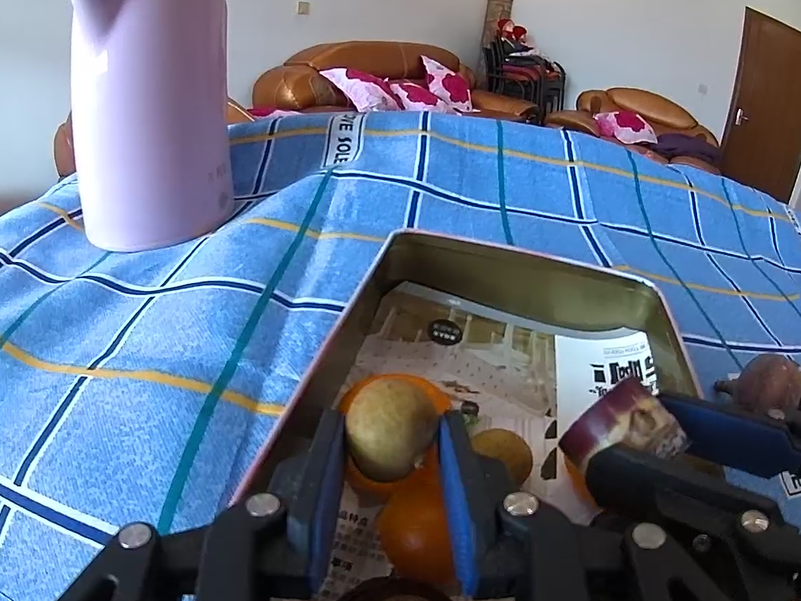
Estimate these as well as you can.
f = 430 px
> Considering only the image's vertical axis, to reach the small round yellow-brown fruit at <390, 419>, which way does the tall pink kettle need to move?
Down
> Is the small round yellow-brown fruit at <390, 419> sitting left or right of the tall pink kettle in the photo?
Right
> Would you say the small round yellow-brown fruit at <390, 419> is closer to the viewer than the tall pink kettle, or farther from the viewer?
Closer
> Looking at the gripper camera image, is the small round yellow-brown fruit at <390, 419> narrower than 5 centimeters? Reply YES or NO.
YES
